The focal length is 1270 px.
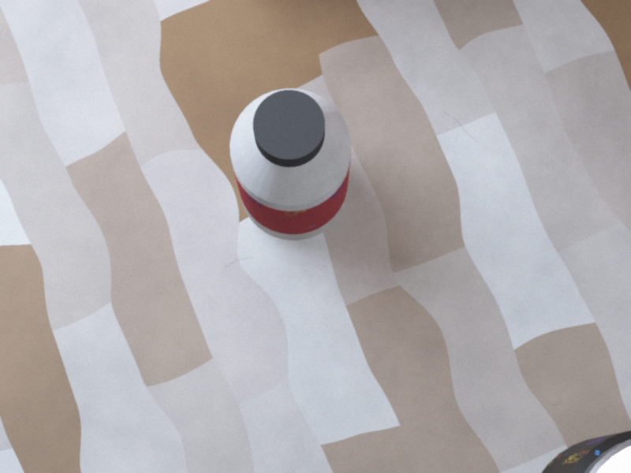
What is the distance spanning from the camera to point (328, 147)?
0.54 m

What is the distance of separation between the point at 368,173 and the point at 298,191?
9.5cm

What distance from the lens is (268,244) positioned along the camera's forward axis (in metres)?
0.63

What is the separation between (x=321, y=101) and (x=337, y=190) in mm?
40

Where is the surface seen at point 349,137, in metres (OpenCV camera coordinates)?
(0.015, -0.043, 0.559)

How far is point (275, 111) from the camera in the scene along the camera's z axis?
527 mm

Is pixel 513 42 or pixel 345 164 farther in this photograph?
pixel 513 42

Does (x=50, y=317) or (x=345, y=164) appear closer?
(x=345, y=164)

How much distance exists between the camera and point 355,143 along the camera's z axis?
2.098ft

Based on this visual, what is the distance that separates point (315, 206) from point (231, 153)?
4.4 cm

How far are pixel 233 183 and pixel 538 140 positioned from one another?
6.10 inches

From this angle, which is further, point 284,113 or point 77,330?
point 77,330

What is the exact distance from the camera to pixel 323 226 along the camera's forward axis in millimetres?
619

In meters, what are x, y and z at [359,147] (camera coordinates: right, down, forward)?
(0.022, -0.045, 0.639)

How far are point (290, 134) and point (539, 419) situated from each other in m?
0.20

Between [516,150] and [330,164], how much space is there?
5.20 inches

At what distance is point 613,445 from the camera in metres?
0.53

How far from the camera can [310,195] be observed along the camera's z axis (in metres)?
0.55

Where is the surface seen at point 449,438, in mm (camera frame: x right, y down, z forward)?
(65, 97, 610)

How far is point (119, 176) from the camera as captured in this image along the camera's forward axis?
2.087ft

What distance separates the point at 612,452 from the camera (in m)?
0.51

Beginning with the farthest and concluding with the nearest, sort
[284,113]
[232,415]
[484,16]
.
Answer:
[484,16]
[232,415]
[284,113]

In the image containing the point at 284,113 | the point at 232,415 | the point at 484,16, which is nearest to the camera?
the point at 284,113
